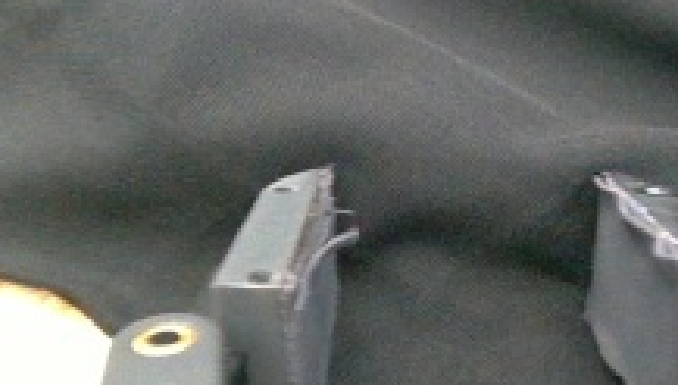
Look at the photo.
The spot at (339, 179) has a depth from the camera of 5.0 in.
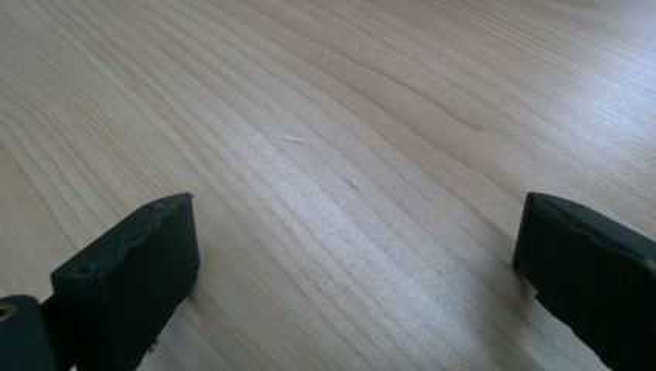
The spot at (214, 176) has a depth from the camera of 4.4 in.
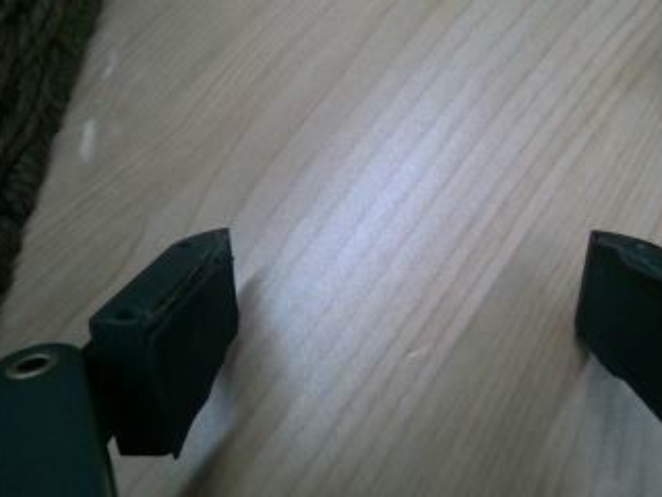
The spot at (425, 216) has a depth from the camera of 4.5 in.
